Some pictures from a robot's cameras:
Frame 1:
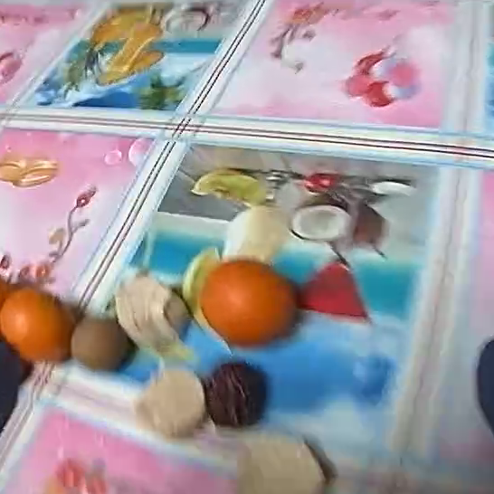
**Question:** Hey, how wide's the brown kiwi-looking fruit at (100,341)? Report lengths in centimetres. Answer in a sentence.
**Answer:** I'd say 2.4 cm.

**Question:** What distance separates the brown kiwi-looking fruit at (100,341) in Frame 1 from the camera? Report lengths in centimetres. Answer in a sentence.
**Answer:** Its depth is about 20.1 cm.

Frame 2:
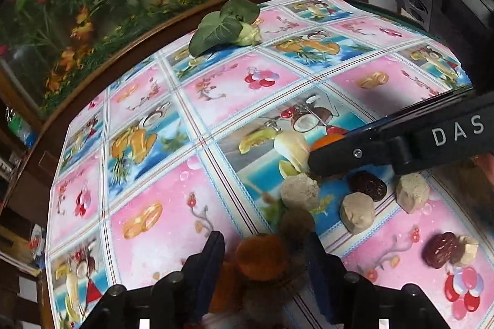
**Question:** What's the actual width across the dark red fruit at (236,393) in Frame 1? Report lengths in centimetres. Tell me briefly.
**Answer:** Best guess: 2.2 cm.

